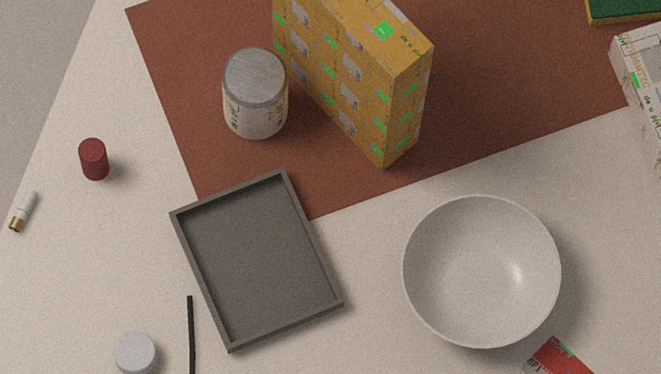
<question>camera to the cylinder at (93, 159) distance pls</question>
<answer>2.45 m</answer>
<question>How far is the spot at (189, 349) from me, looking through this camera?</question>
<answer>2.44 m</answer>
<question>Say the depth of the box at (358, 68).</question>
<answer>2.32 m</answer>
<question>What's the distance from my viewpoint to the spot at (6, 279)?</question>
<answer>2.46 m</answer>
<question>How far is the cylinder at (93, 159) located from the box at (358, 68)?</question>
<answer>0.33 m</answer>
